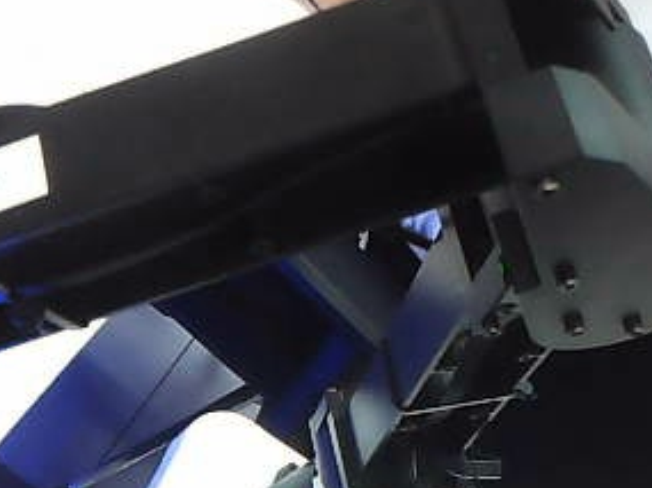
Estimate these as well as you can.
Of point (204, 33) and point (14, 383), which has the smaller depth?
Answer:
point (14, 383)
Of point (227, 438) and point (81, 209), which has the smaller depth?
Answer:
point (81, 209)
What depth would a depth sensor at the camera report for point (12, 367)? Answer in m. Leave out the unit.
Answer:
0.548
